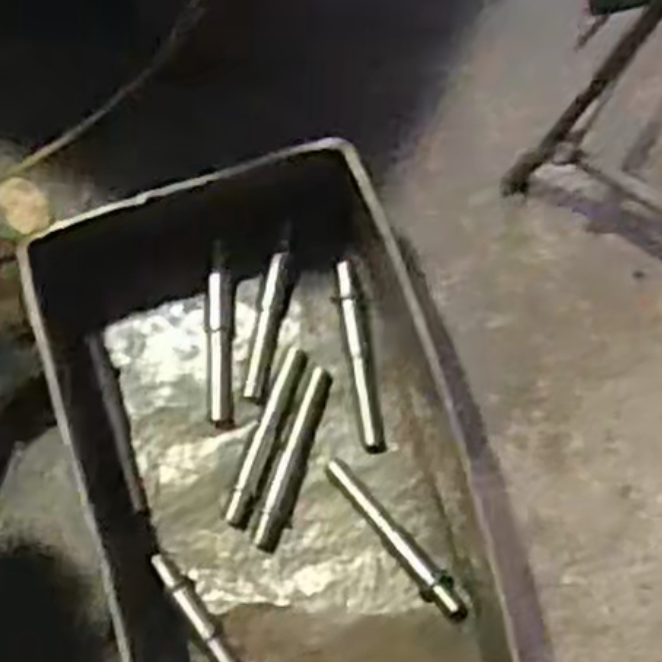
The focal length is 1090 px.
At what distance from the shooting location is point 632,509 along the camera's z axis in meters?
1.109

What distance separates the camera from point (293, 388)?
43.64 inches

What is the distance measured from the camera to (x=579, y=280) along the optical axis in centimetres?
113.1

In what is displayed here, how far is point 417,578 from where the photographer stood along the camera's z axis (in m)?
1.071

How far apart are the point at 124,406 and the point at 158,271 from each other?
0.468ft

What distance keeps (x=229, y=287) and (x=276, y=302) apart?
50 millimetres

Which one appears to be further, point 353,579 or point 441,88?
point 441,88

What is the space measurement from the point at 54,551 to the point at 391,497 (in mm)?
354

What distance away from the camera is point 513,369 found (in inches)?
44.37

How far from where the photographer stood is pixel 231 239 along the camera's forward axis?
112.8 centimetres

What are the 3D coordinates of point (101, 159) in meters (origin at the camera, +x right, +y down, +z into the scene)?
(-0.238, -0.177, 1.128)

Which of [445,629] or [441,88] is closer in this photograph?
[445,629]

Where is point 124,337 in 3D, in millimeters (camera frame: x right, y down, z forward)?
(-213, 7, 1120)

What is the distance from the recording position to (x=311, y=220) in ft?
3.689

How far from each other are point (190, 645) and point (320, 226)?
1.440ft

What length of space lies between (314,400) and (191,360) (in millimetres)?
135

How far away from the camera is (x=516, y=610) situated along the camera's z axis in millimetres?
1086

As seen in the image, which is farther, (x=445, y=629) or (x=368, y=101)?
(x=368, y=101)

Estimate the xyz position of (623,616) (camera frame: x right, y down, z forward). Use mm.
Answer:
(290, 284, 1092)

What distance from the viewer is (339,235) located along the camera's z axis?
1.121 m

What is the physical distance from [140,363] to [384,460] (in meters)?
0.269
